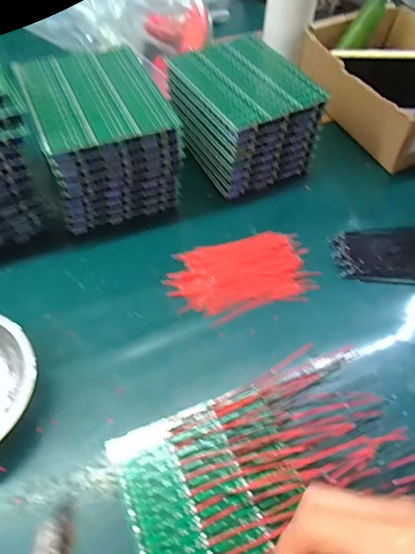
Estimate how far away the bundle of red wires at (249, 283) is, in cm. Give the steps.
Edges: (169, 296), (307, 251)
Physical size ≈ 14.7 cm
Size in pixels = √((307 − 169)² + (296 − 251)²) = 145 px
Focal length ≈ 420 px
Distance = focal length × physical size / size in pixels = 420 × 14.7 / 145 = 42.6 cm
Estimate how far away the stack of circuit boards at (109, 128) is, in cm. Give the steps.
Edges: (81, 52), (137, 218)
Physical size ≈ 18.9 cm
Size in pixels = √((137 − 81)² + (218 − 52)²) = 175 px
Distance = focal length × physical size / size in pixels = 420 × 18.9 / 175 = 45.4 cm
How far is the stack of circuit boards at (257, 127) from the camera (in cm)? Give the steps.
Edges: (224, 42), (274, 184)
Physical size ≈ 18.0 cm
Size in pixels = √((274 − 224)² + (184 − 42)²) = 151 px
Distance = focal length × physical size / size in pixels = 420 × 18.0 / 151 = 50.1 cm
